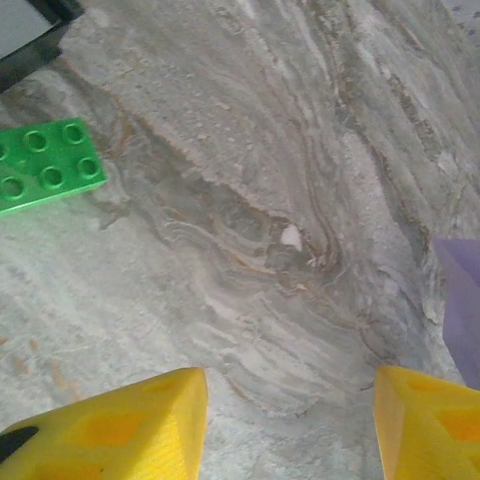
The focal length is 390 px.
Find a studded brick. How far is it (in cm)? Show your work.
Location: (34, 164)
Opposite edges: (24, 127), (46, 200)
Size in pixels = √((46 - 24)² + (200 - 127)²) = 76 px
True size ≈ 3.2 cm
Distance = focal length · true size / size in pixels = 390 · 3.2 / 76 = 16.4 cm
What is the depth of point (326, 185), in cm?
32.7
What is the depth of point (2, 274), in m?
0.172
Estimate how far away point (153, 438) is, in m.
0.061
